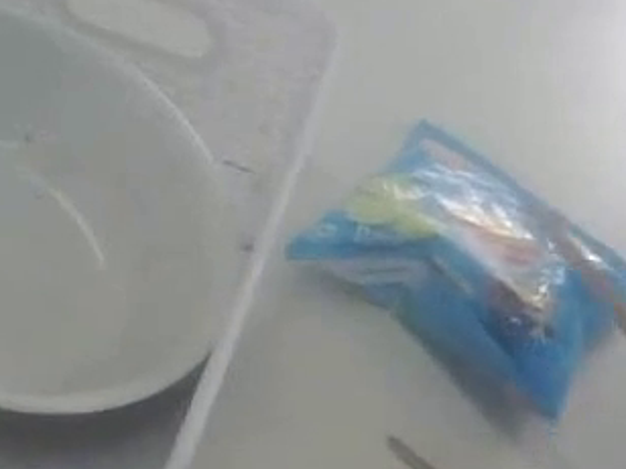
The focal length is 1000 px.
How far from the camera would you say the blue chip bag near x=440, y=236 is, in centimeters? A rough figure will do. 37 cm
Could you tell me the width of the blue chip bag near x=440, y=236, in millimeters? 113 mm
